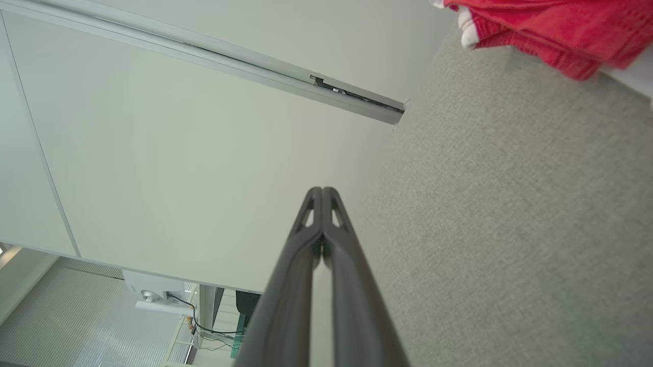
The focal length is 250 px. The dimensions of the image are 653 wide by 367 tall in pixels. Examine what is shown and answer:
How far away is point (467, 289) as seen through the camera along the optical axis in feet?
0.583

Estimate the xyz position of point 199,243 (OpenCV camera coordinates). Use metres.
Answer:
(-0.505, 0.256, 1.002)

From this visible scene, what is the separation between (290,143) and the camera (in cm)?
74.6

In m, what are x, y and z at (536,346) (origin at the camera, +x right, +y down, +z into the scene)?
(0.116, 0.091, 0.128)

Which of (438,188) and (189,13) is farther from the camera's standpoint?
(189,13)

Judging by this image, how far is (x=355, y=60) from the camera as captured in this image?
61.3 centimetres

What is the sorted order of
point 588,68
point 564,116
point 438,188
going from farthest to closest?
point 438,188 → point 564,116 → point 588,68

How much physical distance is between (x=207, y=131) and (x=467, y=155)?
69.7 centimetres

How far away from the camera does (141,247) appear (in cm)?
100.3

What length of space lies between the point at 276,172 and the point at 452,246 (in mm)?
663

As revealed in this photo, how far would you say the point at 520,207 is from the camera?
0.512 feet

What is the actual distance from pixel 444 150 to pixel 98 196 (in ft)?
3.622

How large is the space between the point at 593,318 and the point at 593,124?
3.89 inches

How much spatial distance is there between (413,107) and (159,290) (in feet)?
5.483

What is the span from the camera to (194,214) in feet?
2.984

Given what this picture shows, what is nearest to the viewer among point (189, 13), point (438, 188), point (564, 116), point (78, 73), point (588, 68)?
point (588, 68)

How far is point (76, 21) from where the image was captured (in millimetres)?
549

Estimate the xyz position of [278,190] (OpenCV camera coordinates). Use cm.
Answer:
(-15.9, 3.7, 85.3)

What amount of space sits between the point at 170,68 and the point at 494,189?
735 mm

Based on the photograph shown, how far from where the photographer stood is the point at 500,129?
7.34 inches

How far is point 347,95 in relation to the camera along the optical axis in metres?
0.674

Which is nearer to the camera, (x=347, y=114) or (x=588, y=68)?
(x=588, y=68)

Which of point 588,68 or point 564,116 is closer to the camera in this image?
point 588,68
